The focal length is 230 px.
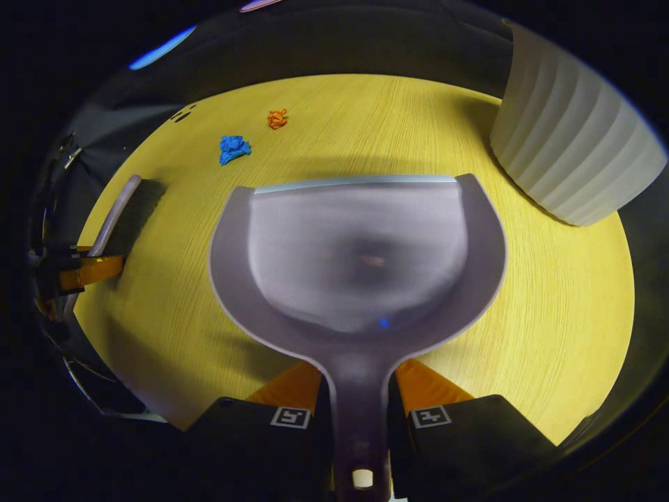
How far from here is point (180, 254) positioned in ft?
0.633

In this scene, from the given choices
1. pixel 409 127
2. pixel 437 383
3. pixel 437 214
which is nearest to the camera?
pixel 437 383

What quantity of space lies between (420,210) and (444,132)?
15.0 cm

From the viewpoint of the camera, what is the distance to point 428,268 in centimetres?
14.8

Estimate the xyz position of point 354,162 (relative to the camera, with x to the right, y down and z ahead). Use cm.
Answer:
(1.8, -9.8, 20.2)

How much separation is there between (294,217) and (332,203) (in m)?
0.034

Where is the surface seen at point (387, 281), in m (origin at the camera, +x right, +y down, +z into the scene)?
(0.037, 0.024, 0.152)

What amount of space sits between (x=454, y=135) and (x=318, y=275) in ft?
0.781

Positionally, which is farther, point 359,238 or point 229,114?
point 229,114

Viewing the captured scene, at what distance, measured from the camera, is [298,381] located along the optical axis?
10.0cm

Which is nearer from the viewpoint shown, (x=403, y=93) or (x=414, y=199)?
(x=414, y=199)

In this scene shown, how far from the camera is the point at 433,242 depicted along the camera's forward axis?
0.505 ft

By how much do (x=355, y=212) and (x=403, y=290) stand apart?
78mm

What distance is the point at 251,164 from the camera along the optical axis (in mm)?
226

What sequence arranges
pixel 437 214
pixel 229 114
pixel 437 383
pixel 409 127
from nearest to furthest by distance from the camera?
pixel 437 383 < pixel 437 214 < pixel 409 127 < pixel 229 114

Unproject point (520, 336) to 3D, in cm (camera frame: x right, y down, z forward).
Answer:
(13.7, 7.3, 11.1)

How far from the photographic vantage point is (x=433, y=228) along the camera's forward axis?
0.157 metres

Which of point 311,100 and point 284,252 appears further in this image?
point 311,100

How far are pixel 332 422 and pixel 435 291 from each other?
11.5cm

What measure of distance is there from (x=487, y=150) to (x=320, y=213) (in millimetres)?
212

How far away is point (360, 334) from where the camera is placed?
0.140m

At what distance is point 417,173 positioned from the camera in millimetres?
187

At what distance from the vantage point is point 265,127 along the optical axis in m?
0.258
